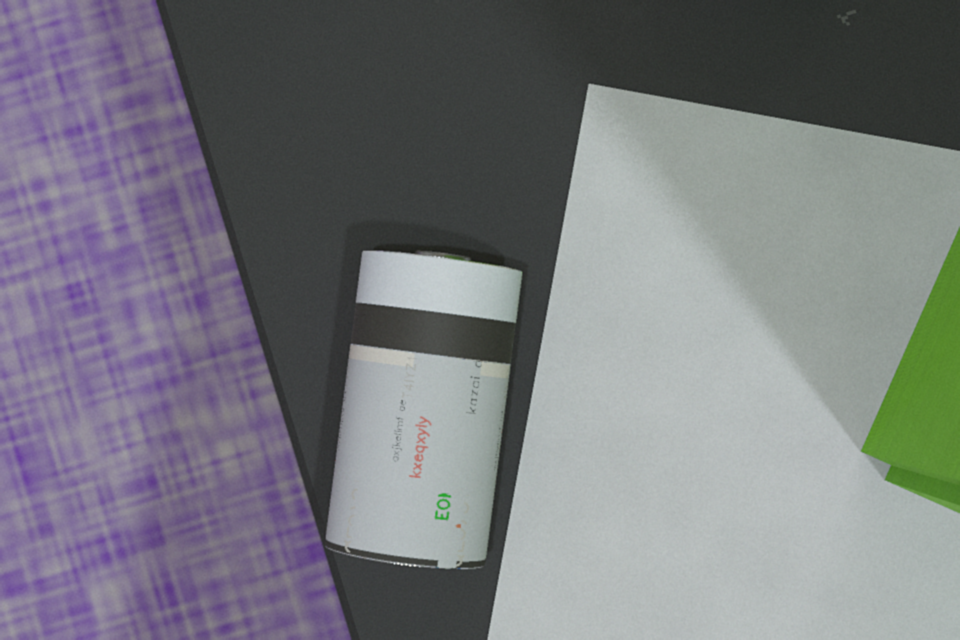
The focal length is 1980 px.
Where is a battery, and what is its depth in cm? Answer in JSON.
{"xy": [423, 409], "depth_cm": 39.0}
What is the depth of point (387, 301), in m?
0.393
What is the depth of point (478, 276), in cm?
39.2
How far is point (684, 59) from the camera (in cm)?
42.4
